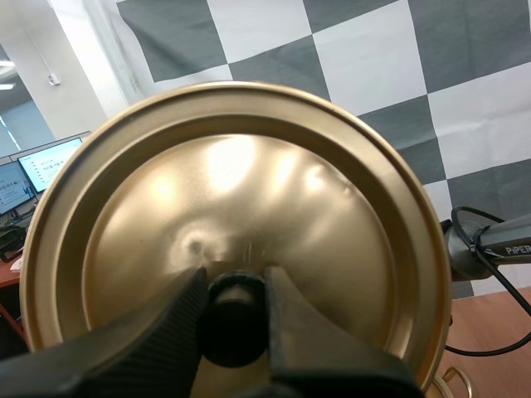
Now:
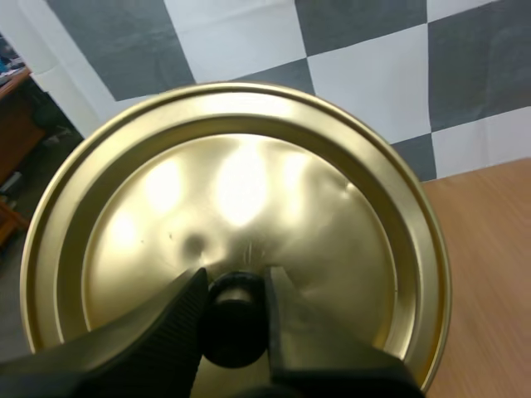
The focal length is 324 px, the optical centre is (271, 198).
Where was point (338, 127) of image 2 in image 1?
moved
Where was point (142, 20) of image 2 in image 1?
hidden
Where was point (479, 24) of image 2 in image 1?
[486, 180]
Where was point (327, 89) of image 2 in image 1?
hidden
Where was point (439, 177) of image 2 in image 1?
[476, 295]
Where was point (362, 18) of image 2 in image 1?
hidden
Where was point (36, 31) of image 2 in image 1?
hidden
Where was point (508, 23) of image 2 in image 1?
[508, 181]
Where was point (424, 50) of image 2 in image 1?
[447, 196]
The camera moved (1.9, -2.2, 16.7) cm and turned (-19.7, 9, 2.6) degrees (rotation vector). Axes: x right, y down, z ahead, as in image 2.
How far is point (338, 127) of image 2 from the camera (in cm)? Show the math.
In image 1: it moved, so can't triangulate
Estimated depth ≈ 13.6 cm
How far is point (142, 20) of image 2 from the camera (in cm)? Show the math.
In image 1: hidden, so can't triangulate
Estimated depth ≈ 41.7 cm
